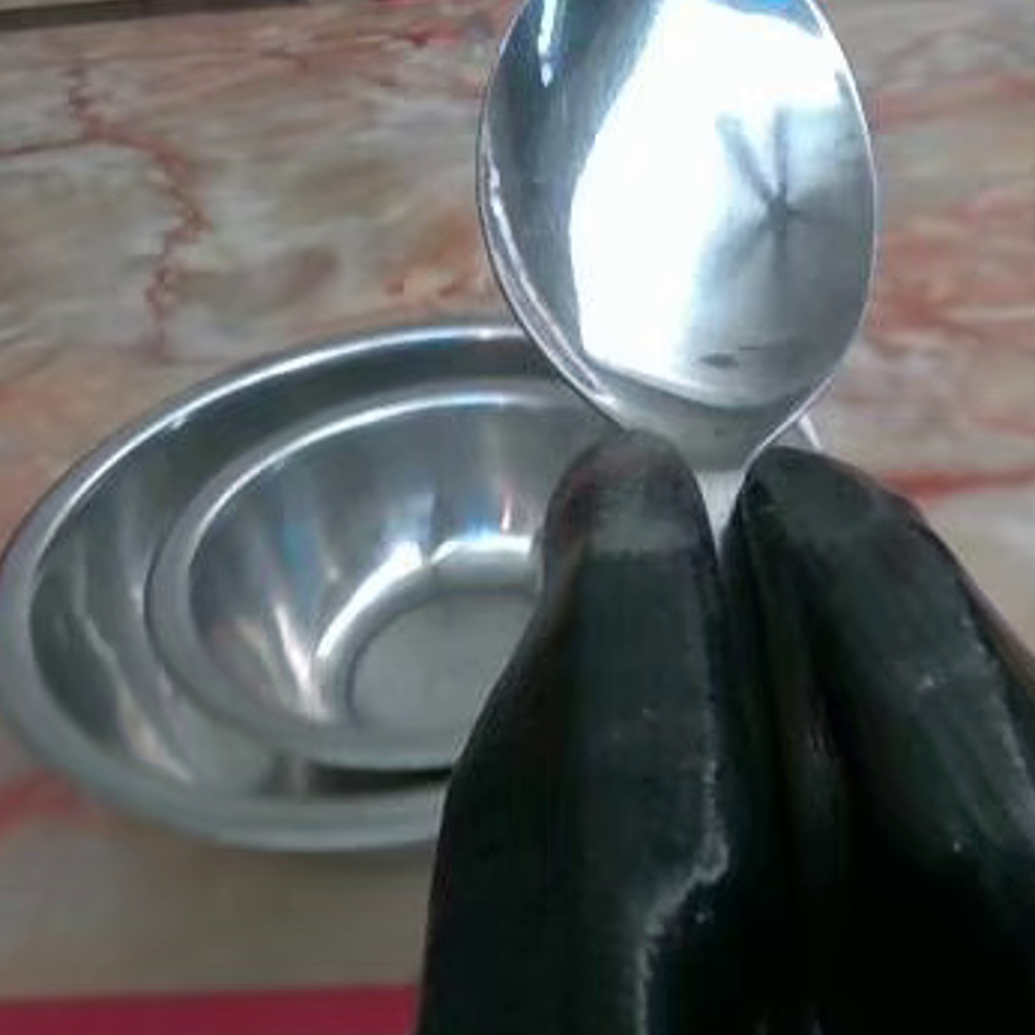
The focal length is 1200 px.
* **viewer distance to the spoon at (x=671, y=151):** 117 millimetres
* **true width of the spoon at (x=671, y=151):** 46 millimetres
